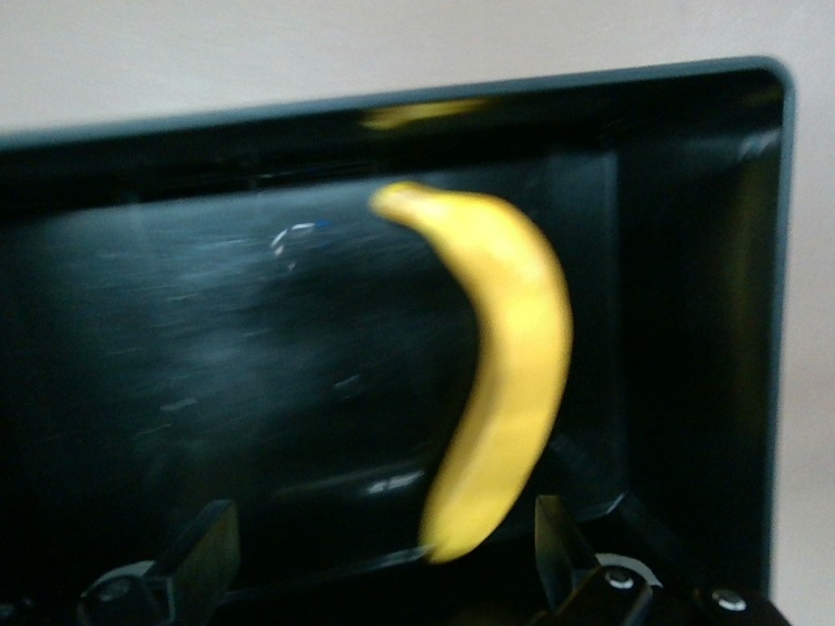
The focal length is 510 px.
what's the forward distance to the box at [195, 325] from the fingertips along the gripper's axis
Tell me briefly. Estimated 7.9 centimetres.
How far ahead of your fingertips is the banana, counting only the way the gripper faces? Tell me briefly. 7.0 centimetres or so.
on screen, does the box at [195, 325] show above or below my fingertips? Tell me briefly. In the picture, the box at [195, 325] is above the fingertips.
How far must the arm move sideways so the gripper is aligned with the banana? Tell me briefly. 5.0 centimetres right, more or less.
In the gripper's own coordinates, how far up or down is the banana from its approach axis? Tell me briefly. 2.9 centimetres up in the tool frame.
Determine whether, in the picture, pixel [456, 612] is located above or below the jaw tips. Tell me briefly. In the picture, pixel [456, 612] is below the jaw tips.
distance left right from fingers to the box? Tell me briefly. 9.7 centimetres left, approximately.
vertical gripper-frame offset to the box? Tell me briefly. 5.2 centimetres up in the wrist view.
